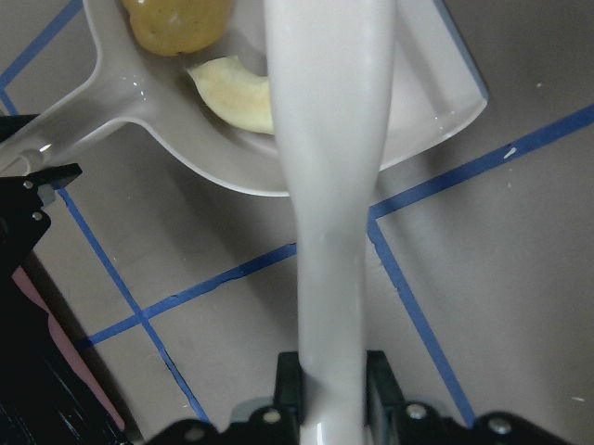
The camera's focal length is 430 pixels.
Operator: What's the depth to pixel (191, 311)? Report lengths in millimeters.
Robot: 381mm
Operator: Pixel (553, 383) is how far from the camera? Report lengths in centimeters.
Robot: 29.3cm
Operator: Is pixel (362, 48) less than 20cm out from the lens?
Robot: Yes
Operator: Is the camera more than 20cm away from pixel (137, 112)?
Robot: Yes
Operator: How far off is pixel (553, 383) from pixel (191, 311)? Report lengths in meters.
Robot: 0.285m
